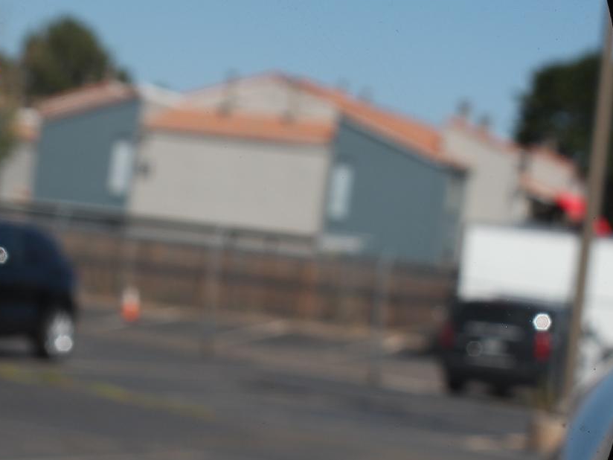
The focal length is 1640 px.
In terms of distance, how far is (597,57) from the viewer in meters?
1.55

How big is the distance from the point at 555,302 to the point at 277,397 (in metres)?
3.11

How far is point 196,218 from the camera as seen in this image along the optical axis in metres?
3.32

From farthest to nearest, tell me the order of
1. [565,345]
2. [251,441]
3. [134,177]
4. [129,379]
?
1. [251,441]
2. [129,379]
3. [565,345]
4. [134,177]

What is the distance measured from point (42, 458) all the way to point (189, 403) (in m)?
1.20

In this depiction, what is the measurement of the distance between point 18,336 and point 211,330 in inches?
47.1

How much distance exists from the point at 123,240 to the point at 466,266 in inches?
35.5

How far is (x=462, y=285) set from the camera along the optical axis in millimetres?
4221

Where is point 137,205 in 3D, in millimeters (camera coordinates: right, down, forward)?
(-311, -45, 3027)

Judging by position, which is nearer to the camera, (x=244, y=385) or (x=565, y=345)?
(x=565, y=345)

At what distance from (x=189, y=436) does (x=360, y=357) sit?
228 centimetres

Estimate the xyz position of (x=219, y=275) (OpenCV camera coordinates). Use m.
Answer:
(-0.24, 0.13, 4.50)

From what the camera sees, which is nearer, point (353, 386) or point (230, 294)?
point (230, 294)

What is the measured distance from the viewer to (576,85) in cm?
189

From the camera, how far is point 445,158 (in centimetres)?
211

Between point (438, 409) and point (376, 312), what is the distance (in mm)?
4527

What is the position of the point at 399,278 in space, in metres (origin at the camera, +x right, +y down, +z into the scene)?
(0.22, 0.11, 3.89)

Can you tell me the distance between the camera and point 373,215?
2876 millimetres

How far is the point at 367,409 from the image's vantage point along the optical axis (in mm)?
8989

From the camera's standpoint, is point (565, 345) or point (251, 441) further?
point (251, 441)

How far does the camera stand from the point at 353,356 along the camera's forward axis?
646 centimetres

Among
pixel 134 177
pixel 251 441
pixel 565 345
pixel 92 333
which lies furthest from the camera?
pixel 251 441

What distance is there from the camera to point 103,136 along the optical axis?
2.60 metres
